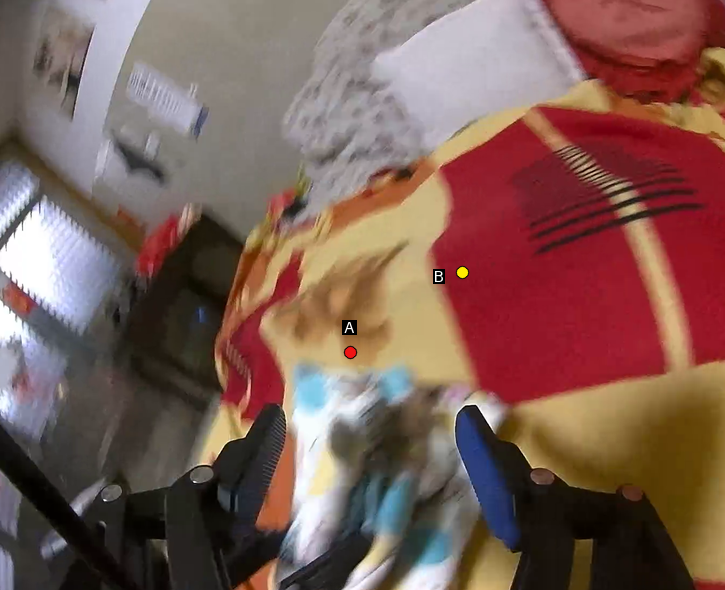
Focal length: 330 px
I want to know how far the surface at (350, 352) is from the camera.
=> Depth: 286 mm.
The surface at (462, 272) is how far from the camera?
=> Somewhere near 204 mm.
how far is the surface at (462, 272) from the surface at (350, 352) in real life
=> Best guess: 128 mm.
